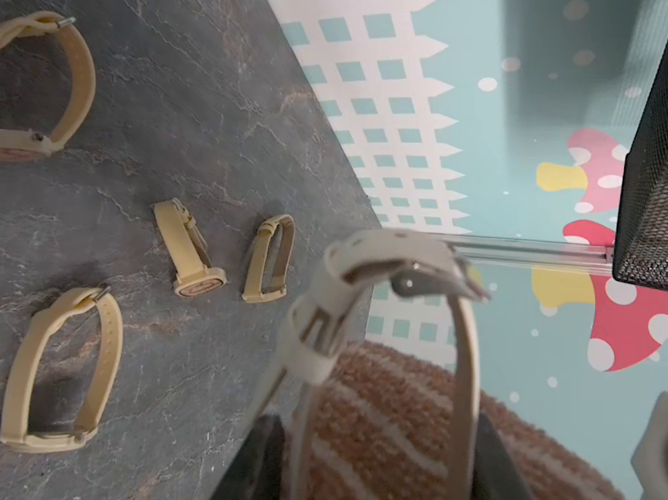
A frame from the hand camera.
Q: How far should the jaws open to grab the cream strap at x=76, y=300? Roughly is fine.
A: 53 mm
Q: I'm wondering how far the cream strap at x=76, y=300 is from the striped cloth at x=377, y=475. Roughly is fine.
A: 228 mm
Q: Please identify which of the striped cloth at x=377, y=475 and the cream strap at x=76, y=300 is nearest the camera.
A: The striped cloth
